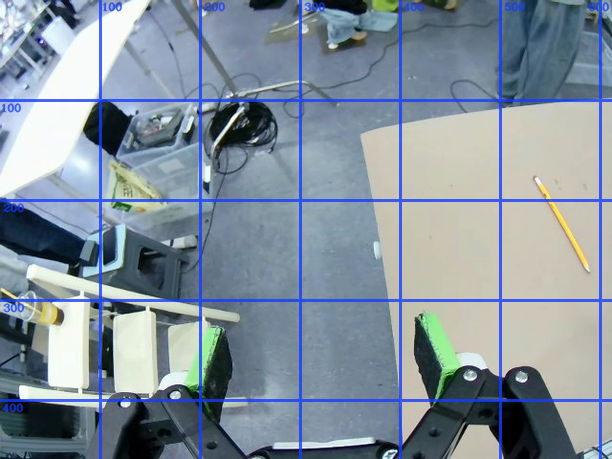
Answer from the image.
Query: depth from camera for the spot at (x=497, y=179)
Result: approximately 49.8 centimetres
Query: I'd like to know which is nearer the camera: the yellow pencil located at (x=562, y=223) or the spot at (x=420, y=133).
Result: the yellow pencil located at (x=562, y=223)
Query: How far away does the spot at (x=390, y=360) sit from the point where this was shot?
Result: approximately 124.8 centimetres
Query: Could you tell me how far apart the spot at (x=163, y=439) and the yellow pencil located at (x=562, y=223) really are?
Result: approximately 57.0 centimetres
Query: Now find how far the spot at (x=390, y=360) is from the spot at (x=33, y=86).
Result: approximately 494.9 centimetres
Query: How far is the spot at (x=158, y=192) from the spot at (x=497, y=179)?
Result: approximately 180.0 centimetres
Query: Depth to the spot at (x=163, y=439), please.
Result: approximately 9.0 centimetres
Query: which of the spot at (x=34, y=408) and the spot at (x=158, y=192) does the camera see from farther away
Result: the spot at (x=158, y=192)
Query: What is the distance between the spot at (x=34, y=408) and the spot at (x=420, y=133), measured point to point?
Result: approximately 202.8 centimetres
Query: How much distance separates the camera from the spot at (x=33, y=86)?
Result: approximately 320.4 centimetres
